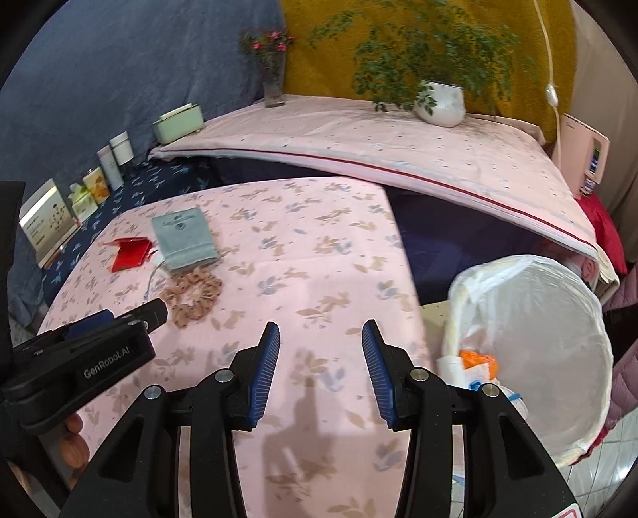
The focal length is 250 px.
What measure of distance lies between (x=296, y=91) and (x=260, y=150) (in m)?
0.824

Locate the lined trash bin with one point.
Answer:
(558, 319)

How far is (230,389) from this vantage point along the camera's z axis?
2.82 inches

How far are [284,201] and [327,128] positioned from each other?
0.315 m

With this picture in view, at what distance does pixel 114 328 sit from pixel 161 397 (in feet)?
0.183

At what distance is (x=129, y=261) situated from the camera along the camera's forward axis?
1.020ft

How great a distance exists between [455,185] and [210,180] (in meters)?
0.767

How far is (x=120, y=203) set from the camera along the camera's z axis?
1.928 ft

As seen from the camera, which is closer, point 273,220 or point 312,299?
point 312,299

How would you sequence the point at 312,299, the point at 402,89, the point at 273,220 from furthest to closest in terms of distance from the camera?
1. the point at 402,89
2. the point at 273,220
3. the point at 312,299

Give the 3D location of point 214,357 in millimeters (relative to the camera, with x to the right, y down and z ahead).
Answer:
(-99, 84, 206)

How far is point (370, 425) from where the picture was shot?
15.5 cm

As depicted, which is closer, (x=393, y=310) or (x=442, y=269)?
(x=393, y=310)

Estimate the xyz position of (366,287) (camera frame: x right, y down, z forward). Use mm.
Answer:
(46, 20, 247)

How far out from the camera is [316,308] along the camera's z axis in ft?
0.781

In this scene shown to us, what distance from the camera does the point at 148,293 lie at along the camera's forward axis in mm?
270

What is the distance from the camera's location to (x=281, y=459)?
0.466 ft

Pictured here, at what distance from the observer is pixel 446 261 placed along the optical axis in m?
0.623
